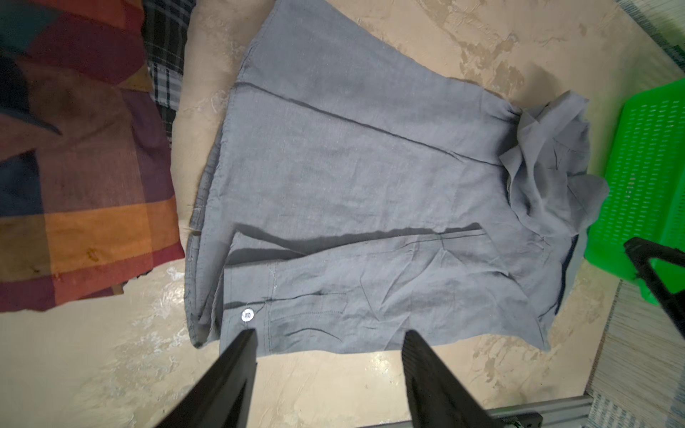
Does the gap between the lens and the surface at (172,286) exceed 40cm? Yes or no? No.
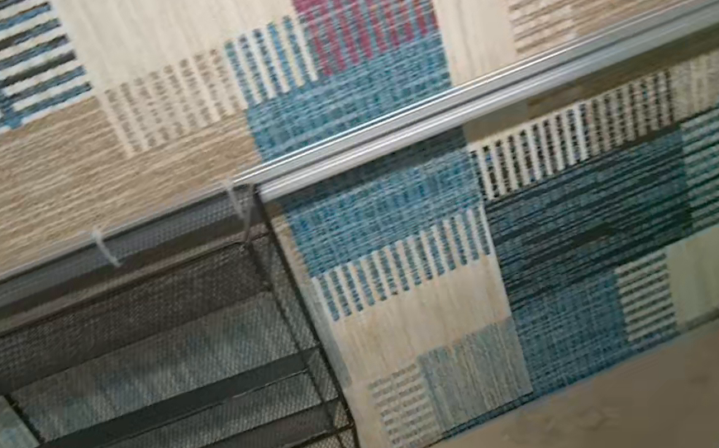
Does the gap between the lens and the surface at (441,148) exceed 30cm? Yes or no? Yes.
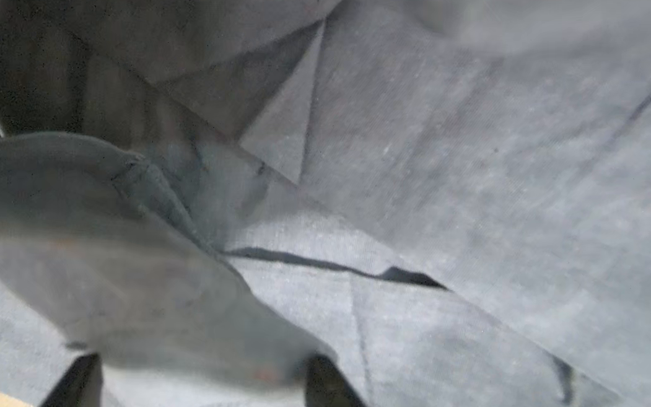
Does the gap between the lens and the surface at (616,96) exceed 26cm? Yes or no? No.
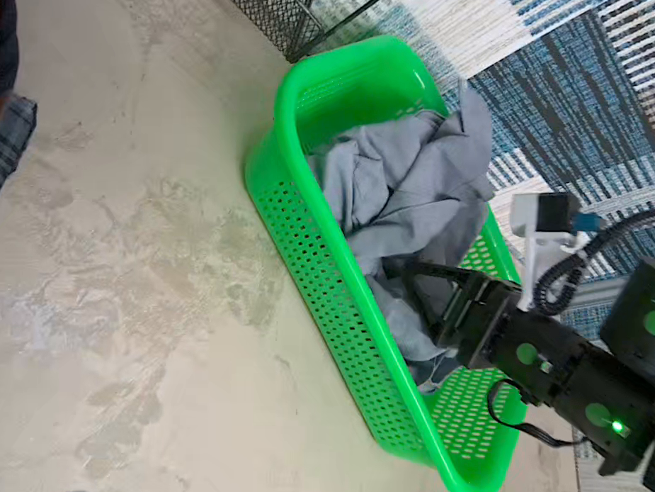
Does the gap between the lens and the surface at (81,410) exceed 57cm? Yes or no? No.
